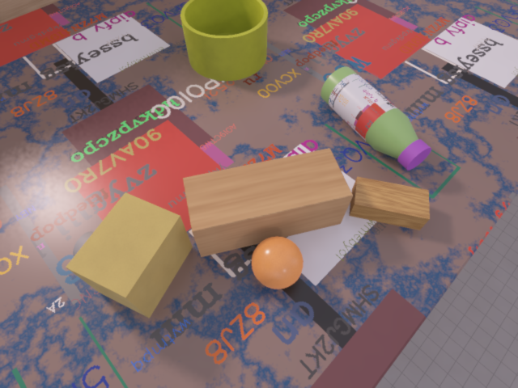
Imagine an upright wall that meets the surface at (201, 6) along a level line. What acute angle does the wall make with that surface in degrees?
0
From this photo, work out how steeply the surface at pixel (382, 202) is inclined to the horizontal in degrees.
0
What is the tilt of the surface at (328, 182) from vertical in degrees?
90
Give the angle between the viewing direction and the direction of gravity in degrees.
33
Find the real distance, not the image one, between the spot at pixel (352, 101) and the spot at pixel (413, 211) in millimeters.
133
